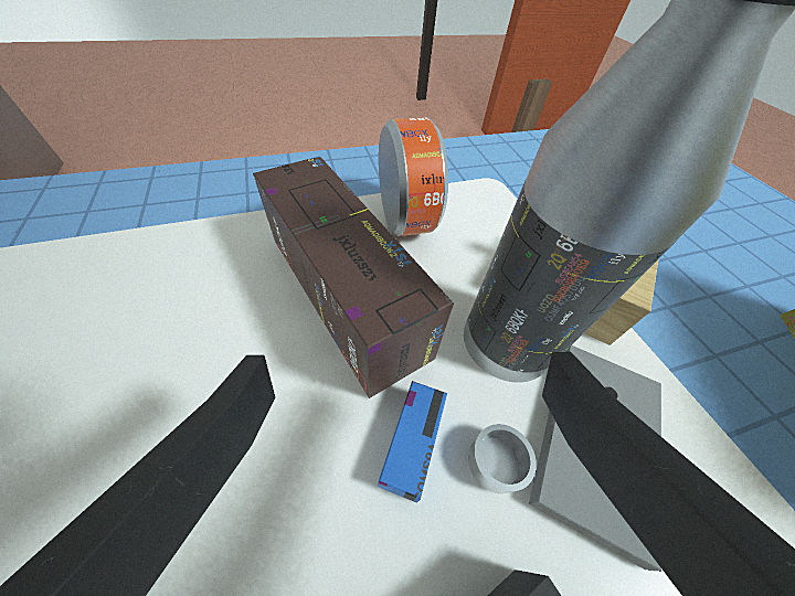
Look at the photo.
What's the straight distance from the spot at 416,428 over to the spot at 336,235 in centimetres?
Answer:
roughly 11 centimetres
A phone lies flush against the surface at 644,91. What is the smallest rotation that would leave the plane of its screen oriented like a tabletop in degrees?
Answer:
roughly 65°
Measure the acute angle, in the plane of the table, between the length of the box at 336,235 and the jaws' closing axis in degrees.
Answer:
roughly 57°
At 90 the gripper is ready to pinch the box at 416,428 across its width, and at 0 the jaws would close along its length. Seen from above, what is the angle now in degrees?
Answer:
roughly 71°
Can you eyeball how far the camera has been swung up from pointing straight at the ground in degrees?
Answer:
roughly 38°
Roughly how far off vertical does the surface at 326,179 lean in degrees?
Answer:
roughly 90°
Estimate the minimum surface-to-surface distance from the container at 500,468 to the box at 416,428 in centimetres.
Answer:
roughly 2 centimetres
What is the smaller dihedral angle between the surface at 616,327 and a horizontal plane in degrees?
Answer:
roughly 90°
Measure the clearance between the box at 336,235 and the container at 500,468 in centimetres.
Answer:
roughly 5 centimetres
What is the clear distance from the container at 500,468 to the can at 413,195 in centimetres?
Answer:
roughly 14 centimetres
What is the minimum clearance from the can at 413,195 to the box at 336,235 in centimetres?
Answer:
roughly 3 centimetres
